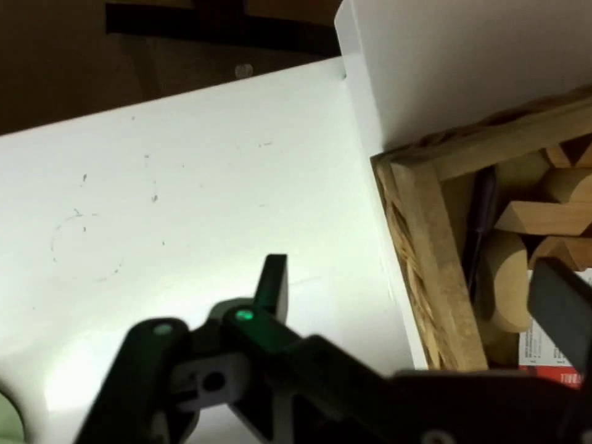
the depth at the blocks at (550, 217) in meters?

Somewhere near 0.284 m.

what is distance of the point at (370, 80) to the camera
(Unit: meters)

About 0.374 m from the camera.

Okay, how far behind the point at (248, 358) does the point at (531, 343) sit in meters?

Around 0.206 m deeper.

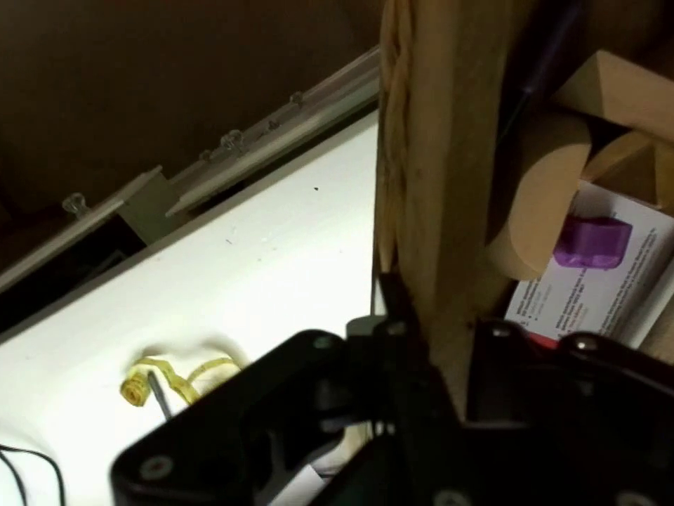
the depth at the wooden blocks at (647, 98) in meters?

Somewhere near 0.206 m.

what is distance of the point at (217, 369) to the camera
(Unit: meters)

About 0.613 m from the camera.

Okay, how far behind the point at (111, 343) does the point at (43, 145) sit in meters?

Around 0.840 m deeper.

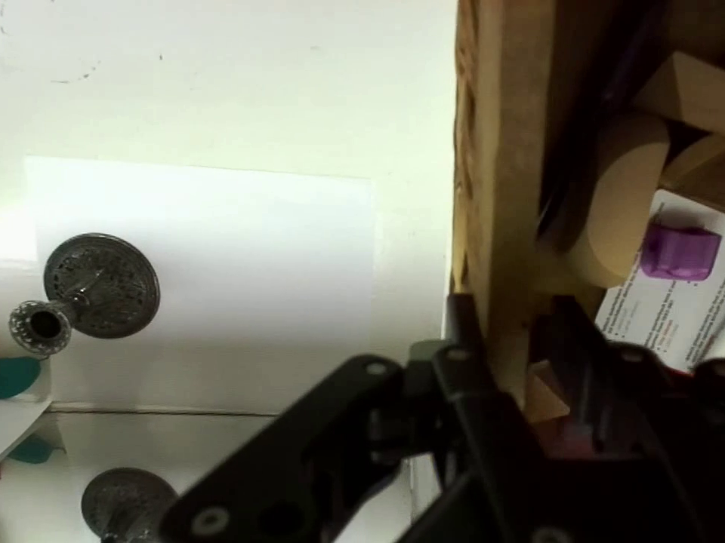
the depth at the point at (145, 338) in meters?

Somewhere near 0.510 m.

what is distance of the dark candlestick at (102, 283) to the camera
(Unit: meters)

About 0.481 m from the camera.

